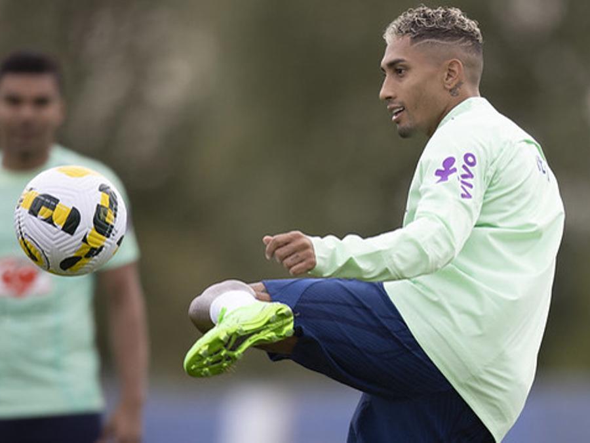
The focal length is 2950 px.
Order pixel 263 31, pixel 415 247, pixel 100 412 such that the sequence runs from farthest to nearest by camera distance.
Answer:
pixel 263 31 → pixel 100 412 → pixel 415 247

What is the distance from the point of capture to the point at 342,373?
11.4m

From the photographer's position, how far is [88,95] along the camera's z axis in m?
42.3

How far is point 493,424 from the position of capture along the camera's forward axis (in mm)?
11364

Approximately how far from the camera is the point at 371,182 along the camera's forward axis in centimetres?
4100

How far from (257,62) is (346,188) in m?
2.56

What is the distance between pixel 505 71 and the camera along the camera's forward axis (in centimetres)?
4120

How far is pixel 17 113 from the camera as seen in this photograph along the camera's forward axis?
15445mm

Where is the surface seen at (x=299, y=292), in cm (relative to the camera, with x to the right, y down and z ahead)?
(2, 27, 1141)

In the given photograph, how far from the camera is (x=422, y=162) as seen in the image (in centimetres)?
1083

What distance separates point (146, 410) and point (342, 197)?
55.4ft

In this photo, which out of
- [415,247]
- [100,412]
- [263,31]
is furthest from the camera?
[263,31]

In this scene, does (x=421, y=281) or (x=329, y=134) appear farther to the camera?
(x=329, y=134)

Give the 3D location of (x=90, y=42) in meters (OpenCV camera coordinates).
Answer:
(-2.94, -2.57, 42.39)

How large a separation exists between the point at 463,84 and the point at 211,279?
3023 centimetres

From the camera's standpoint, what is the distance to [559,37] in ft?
137

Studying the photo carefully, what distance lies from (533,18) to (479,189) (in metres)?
31.4

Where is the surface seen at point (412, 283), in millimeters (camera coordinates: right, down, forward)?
(452, 239, 11342)

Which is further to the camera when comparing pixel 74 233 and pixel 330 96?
pixel 330 96

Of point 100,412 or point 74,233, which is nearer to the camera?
point 74,233

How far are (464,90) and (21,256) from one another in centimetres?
415

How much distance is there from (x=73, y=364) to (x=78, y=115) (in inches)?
1049

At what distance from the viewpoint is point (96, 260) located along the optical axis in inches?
465
